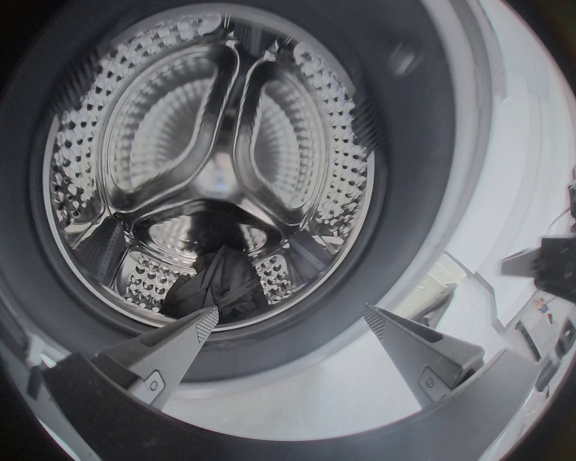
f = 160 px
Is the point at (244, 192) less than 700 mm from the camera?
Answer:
yes
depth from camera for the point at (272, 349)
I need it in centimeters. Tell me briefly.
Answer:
The point at (272, 349) sits 16.8 cm from the camera.
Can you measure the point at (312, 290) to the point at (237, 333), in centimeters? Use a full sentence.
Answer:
A straight line from the point at (312, 290) to the point at (237, 333) would be 12.2 cm long.
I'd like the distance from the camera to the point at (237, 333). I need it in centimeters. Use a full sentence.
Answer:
In camera coordinates, the point at (237, 333) has a depth of 18.5 cm.
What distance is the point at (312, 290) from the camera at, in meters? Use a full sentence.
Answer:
The distance between the lens and the point at (312, 290) is 0.210 m.
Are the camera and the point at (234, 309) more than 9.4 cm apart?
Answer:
yes
